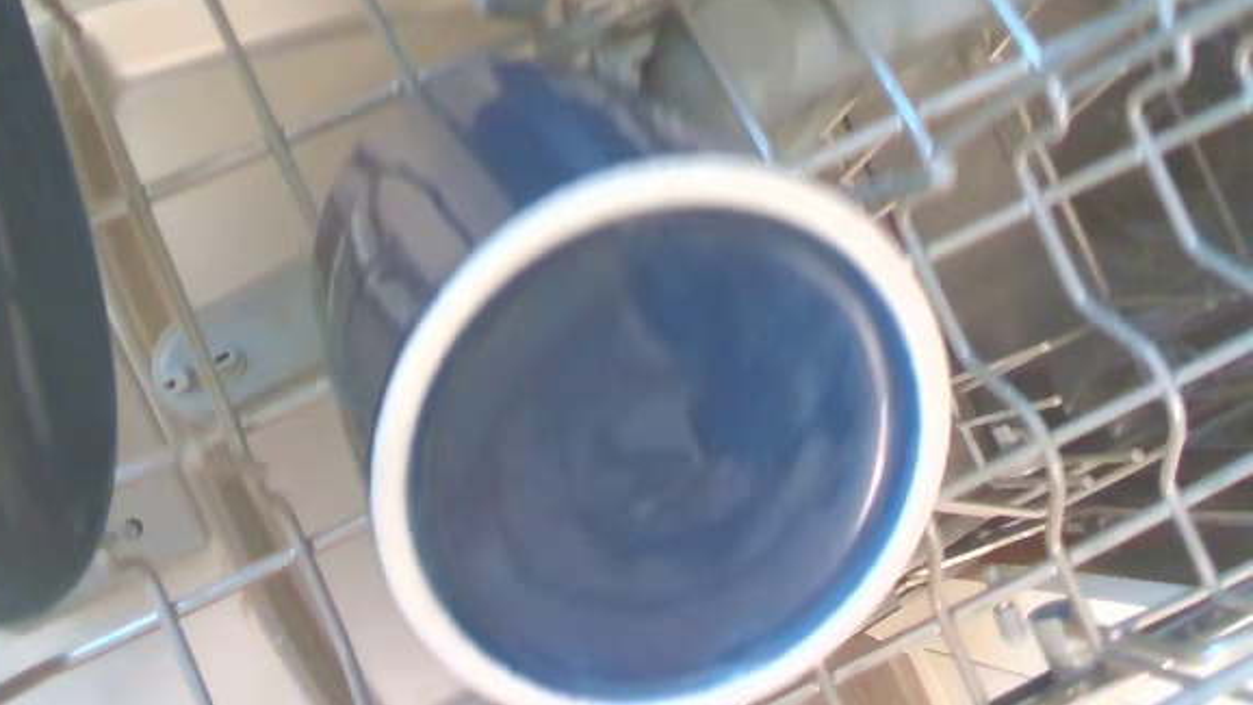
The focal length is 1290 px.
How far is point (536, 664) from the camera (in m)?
0.185
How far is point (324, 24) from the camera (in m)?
0.556
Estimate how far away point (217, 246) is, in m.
0.542
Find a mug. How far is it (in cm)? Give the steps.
Location: (638, 369)
Edges: (405, 615), (790, 177)
Span in pixels = √((790 − 405)² + (615 − 177)²) = 583 px
True span ≈ 7.7 cm
Distance = focal length × true span ÷ span in pixels = 1290 × 7.7 ÷ 583 = 17.0 cm
